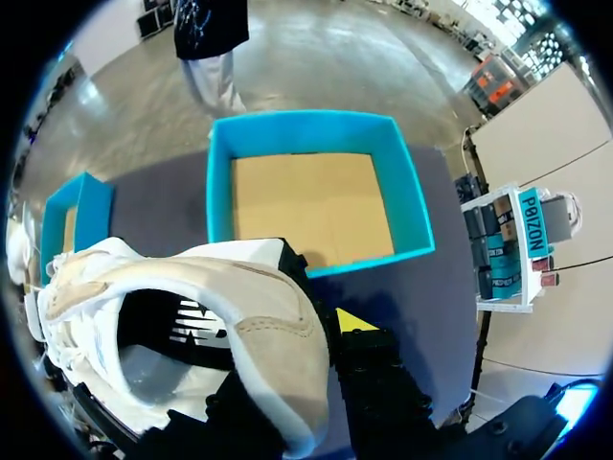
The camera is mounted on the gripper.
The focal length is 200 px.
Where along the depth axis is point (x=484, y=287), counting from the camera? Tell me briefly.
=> Roughly 1083 mm.
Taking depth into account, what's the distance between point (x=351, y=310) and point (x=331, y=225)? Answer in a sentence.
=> They're about 191 mm apart.
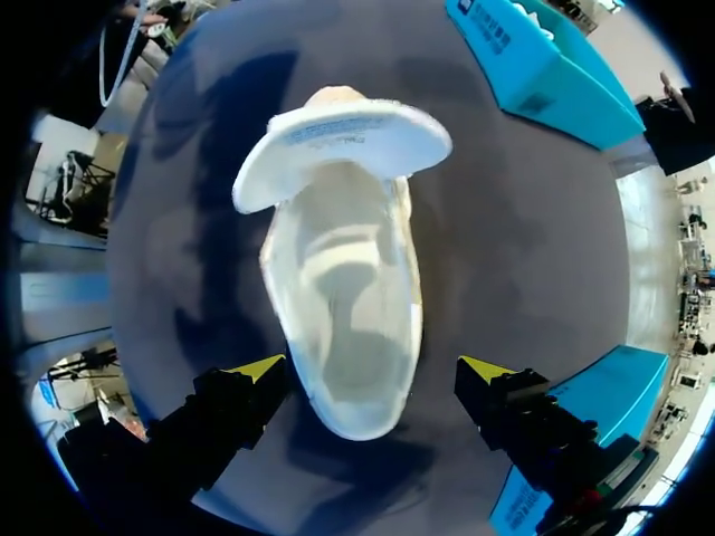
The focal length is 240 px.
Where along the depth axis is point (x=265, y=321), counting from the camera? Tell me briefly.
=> Roughly 217 mm.
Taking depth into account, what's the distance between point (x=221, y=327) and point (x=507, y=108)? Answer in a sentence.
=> They're about 459 mm apart.
